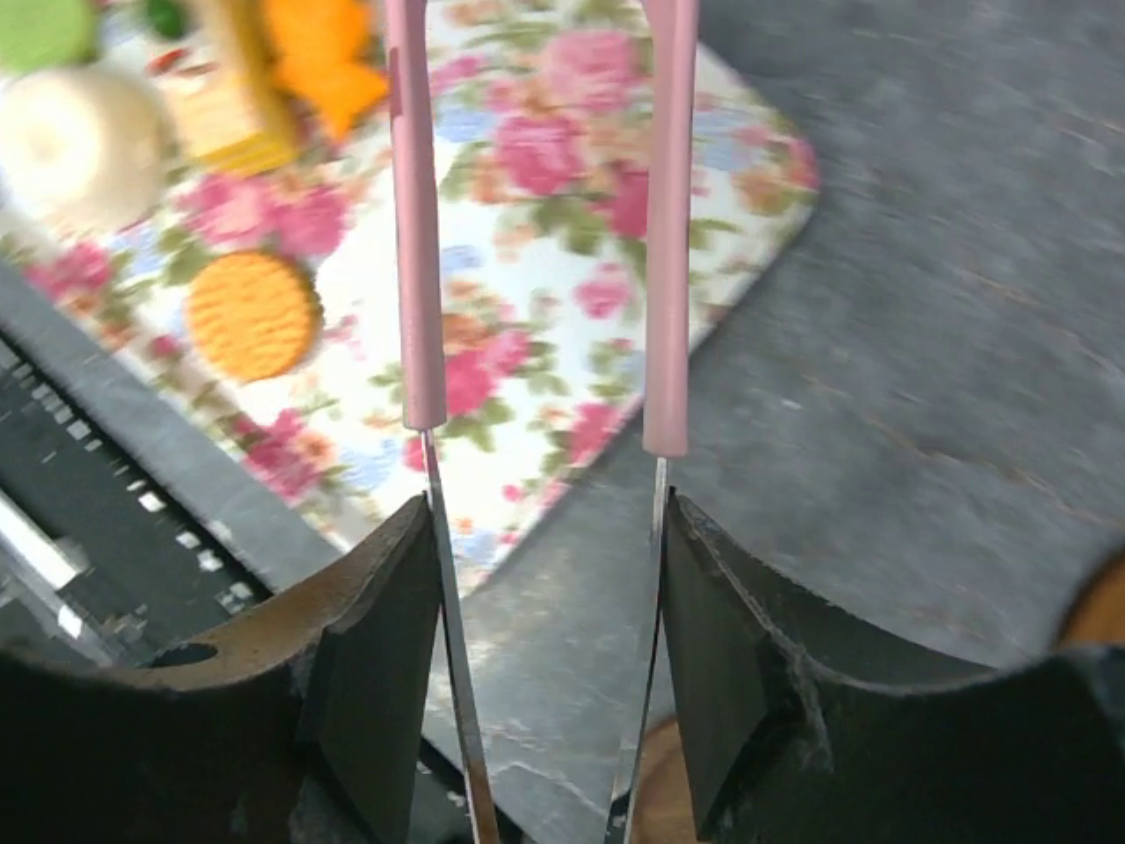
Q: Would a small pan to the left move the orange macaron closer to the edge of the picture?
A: no
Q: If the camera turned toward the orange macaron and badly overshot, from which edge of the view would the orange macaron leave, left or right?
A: right
